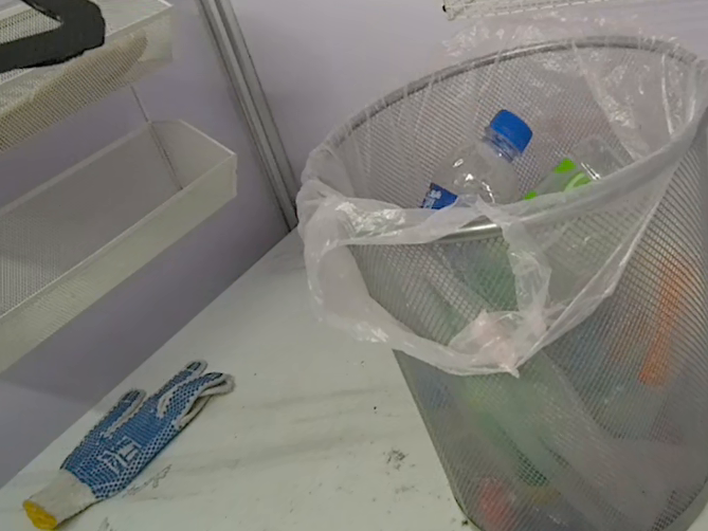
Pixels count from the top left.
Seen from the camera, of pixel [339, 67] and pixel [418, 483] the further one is pixel [339, 67].
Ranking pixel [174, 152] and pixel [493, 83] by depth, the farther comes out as pixel [174, 152].
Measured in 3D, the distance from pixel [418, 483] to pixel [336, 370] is 192 mm.
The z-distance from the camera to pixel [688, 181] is 366 mm.
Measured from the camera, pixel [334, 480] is 656 mm away.
